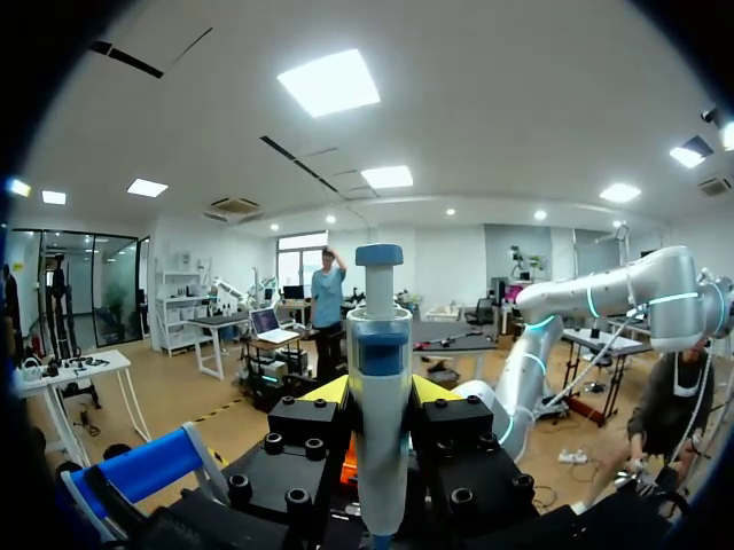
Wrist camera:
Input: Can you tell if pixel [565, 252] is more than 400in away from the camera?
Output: Nope.
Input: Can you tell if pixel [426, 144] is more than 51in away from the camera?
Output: Yep.
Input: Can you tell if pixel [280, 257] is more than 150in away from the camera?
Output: Yep.
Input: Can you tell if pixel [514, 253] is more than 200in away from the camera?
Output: Nope.
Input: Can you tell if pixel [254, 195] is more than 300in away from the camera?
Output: Nope.
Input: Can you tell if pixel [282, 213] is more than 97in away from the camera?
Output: Yep.
